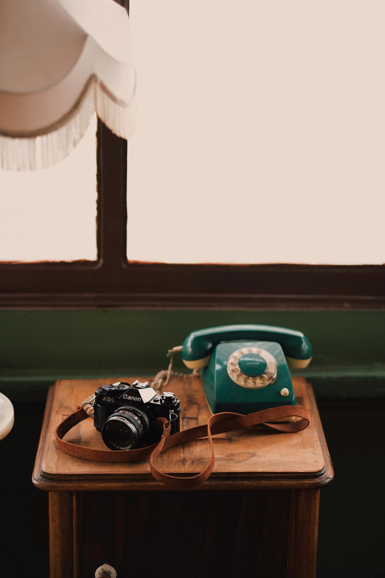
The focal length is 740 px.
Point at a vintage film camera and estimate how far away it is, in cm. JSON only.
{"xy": [132, 414], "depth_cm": 111.9}
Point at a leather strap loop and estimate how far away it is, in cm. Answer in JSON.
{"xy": [181, 438], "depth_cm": 115.3}
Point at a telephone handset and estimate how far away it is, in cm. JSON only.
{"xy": [246, 365], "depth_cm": 123.0}
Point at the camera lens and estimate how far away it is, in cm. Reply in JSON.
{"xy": [125, 428], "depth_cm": 110.0}
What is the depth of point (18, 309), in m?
1.432
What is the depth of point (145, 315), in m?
1.458
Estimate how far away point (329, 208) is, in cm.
151.1
